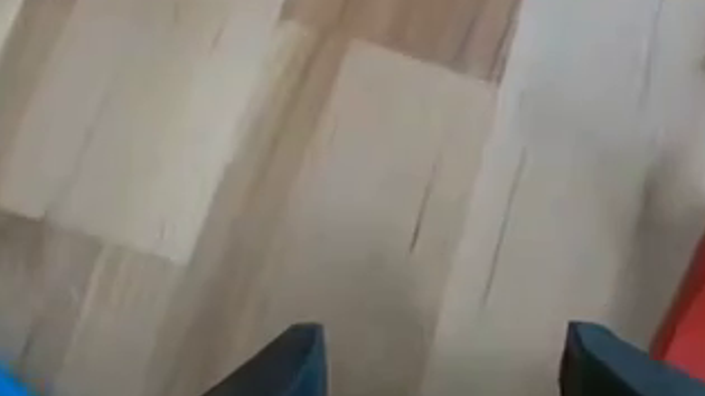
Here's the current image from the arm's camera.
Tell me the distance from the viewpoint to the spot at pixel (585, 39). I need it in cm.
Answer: ~14.5 cm.
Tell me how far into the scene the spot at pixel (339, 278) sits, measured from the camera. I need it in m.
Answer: ~0.130 m.
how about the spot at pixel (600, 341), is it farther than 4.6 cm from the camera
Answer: Yep.
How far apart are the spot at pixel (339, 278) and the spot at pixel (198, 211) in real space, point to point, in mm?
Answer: ~28 mm.
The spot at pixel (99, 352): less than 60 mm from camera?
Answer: Nope.
